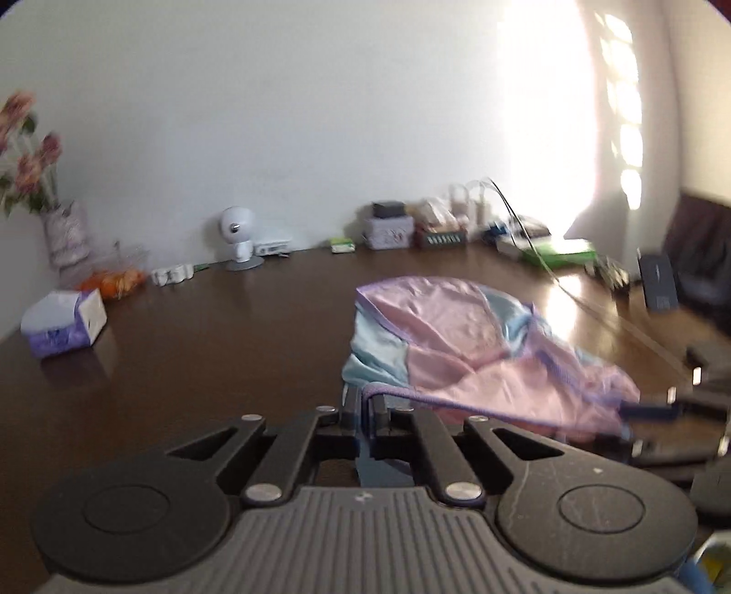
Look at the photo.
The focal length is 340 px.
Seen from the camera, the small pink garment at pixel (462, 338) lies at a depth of 14.8 inches.
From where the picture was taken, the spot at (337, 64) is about 24.9 inches away.
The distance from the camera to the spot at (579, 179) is 32.0 inches.
